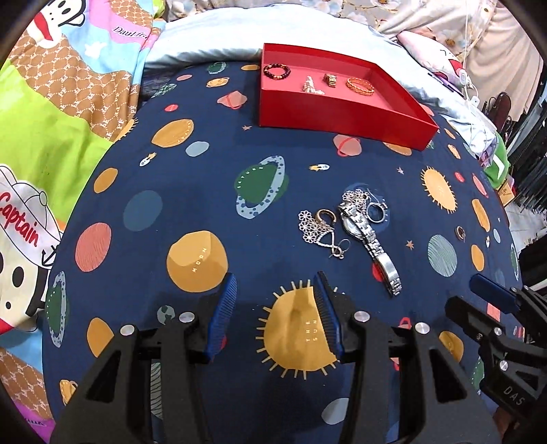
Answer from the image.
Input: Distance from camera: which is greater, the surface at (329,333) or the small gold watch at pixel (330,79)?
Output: small gold watch at pixel (330,79)
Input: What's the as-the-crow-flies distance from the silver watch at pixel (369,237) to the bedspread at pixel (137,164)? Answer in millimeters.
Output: 239
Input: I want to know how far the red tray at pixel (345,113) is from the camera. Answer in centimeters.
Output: 20.2
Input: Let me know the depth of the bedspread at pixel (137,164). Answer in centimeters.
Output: 18.5
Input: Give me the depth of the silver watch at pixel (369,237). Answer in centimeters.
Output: 16.2
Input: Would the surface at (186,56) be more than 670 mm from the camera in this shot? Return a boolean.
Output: False
